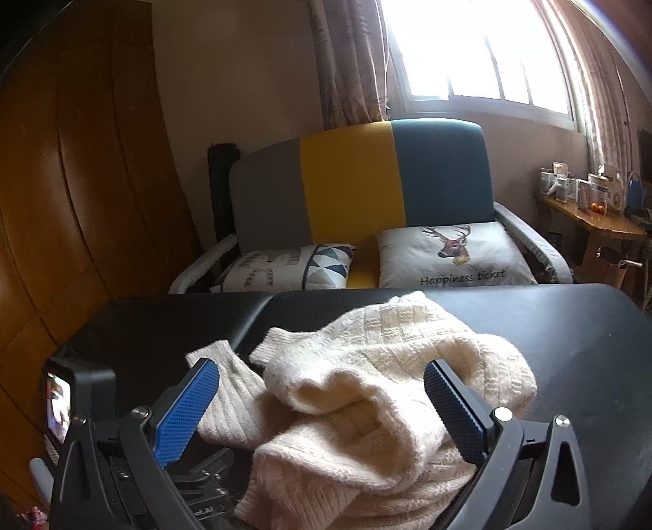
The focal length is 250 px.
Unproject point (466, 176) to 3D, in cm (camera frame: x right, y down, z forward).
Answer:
(54.8, -40.7, 76.4)

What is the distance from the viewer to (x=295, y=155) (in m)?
0.928

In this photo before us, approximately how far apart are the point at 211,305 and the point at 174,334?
11.7cm

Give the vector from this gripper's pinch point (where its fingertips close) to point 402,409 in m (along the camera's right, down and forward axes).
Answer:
(0.052, 0.045, 0.015)

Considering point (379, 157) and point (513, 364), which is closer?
point (513, 364)

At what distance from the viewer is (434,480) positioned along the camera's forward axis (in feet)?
0.461

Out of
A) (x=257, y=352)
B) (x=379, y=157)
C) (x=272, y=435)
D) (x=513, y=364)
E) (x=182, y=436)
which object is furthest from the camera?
(x=379, y=157)

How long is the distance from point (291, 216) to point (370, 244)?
0.343 metres

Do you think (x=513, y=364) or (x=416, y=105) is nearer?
(x=513, y=364)

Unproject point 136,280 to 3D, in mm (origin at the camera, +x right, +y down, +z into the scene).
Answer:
(-971, -25, 1066)

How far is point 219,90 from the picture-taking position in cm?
100.4

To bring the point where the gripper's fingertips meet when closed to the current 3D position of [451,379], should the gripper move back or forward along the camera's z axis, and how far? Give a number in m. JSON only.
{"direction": "back", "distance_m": 0.043}

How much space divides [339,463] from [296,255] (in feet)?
2.624

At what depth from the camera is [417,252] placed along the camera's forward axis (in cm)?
72.8

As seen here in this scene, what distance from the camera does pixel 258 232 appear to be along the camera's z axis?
3.530 feet

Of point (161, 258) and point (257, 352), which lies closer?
point (257, 352)

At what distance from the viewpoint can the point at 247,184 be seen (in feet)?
3.399

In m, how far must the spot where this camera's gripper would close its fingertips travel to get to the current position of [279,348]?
0.248

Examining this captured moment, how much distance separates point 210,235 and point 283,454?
157.4cm

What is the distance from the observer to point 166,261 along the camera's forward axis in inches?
50.24

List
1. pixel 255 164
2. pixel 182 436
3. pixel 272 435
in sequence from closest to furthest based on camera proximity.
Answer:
pixel 182 436
pixel 272 435
pixel 255 164

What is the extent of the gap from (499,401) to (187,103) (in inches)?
70.44

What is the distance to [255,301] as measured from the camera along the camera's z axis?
53.8 cm

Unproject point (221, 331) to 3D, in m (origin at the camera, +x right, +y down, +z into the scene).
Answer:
(-0.195, 0.092, 0.463)

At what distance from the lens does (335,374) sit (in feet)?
0.614

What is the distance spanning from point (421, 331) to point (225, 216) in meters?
1.146

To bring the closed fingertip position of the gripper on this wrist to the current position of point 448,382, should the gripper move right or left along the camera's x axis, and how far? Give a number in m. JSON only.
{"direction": "right", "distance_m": 0.050}
